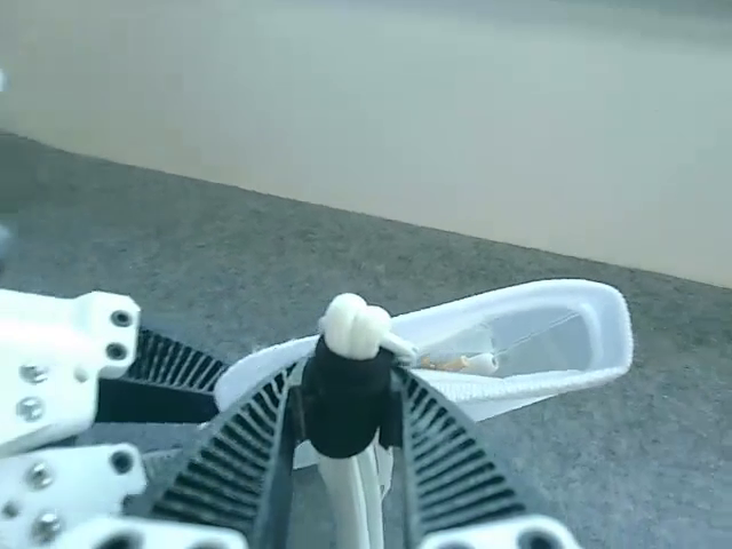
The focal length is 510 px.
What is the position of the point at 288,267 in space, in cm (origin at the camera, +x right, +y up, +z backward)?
(-8.6, 0.8, -48.9)

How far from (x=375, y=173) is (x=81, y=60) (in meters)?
0.356

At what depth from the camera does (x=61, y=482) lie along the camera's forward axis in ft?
0.359

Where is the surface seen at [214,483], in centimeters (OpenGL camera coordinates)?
(-2.7, -3.4, -8.6)

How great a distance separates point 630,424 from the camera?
1.163 ft

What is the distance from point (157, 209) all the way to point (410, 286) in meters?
0.299

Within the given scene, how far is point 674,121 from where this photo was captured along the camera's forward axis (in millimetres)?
439

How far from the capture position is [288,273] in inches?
18.90

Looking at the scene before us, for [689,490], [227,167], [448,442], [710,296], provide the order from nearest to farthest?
[448,442] < [689,490] < [710,296] < [227,167]

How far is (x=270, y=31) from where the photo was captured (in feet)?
1.628

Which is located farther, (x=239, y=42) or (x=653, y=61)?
(x=239, y=42)

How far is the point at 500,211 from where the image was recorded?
53.0cm

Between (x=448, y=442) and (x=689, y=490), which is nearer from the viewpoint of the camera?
(x=448, y=442)

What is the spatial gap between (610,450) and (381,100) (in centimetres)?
36.1

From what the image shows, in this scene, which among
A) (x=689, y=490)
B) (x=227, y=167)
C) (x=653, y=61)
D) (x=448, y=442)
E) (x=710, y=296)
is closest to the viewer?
(x=448, y=442)

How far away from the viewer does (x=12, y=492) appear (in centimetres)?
10.1

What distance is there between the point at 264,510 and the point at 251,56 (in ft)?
1.693

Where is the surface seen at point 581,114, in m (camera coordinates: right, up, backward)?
(0.179, 0.142, -0.458)

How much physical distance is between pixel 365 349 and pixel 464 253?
42.1 cm

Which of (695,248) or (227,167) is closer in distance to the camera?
(695,248)

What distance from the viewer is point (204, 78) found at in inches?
21.51

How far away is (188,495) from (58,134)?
71.8 centimetres

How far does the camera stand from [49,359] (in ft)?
0.390
